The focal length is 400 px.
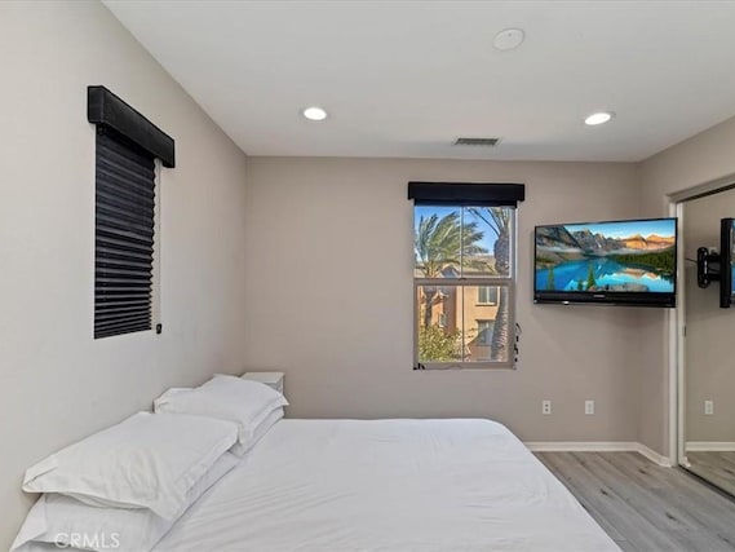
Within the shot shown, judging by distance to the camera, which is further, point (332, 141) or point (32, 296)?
point (332, 141)

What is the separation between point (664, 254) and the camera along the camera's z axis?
3022 mm

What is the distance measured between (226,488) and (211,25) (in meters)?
2.01

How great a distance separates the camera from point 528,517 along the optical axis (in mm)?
1465

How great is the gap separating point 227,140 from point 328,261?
50.0 inches

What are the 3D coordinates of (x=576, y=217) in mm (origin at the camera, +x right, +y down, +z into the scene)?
(1929, -535, 3626)

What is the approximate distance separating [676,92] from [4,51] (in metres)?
3.15

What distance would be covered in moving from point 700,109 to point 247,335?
12.3ft

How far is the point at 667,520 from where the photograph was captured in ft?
8.06

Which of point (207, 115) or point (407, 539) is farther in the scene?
point (207, 115)

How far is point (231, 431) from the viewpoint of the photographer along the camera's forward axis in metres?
1.85

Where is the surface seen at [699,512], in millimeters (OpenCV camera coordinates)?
(2175, 1547, 2556)

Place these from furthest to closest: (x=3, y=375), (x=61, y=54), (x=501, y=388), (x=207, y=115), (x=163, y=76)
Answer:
1. (x=501, y=388)
2. (x=207, y=115)
3. (x=163, y=76)
4. (x=61, y=54)
5. (x=3, y=375)

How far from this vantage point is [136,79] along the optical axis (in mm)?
1916

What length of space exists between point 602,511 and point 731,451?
4.40 ft

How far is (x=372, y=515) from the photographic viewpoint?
1.48 meters

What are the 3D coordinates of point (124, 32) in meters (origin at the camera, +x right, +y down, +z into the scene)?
(-1.09, -1.09, 1.83)

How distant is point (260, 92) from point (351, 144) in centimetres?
99

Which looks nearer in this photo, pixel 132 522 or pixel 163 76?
pixel 132 522

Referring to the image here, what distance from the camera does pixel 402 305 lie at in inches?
142

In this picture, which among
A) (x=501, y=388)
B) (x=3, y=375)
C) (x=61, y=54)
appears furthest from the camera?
(x=501, y=388)

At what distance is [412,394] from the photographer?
3.57 meters

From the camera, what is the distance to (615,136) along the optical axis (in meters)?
3.02
